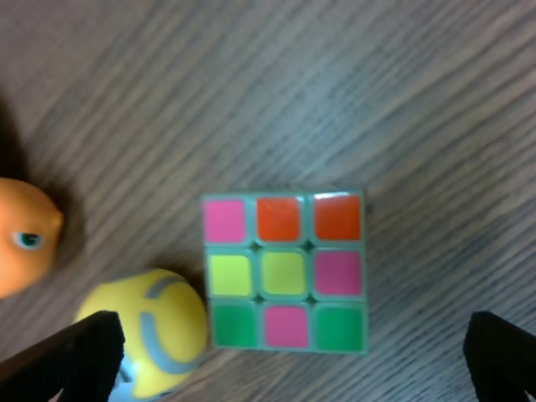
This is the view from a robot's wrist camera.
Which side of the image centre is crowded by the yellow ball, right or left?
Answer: left
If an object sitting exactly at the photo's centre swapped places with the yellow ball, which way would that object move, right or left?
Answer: left
